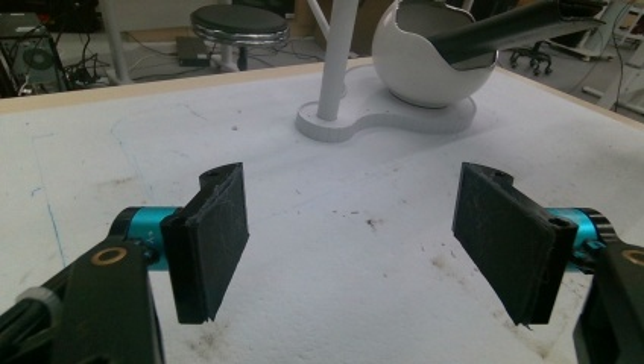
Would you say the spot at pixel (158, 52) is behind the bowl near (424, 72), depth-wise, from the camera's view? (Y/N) Y
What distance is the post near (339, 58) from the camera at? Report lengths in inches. 11.1 in
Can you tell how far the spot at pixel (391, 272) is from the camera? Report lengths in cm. 19.9 cm
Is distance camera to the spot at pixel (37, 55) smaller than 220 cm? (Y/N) Y
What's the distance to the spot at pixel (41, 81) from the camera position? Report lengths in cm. 117.6 cm
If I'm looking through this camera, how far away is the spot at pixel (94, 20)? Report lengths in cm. 192.4 cm
